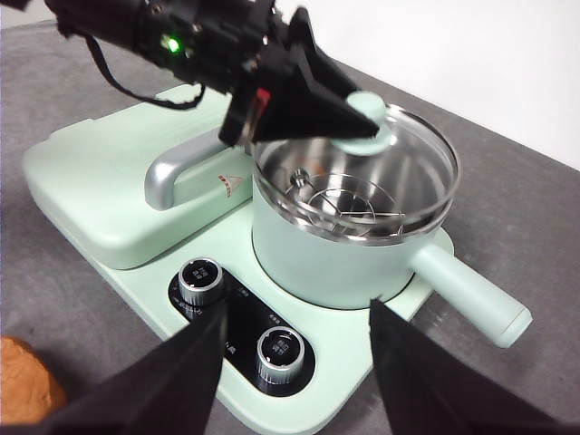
distance camera the steel rack located at (349, 204) -> Its depth is about 0.365 m.
Estimate, in the real 3D scene, the distance from the steel rack located at (349, 204) to the spot at pixel (309, 35). -> ~0.145 m
How far does the spot at pixel (217, 75) lie from the point of view of this shot? -> Around 0.254 m.
Give me the direct distance from the spot at pixel (262, 165) to the spot at pixel (193, 400). -> They're about 0.231 m apart.
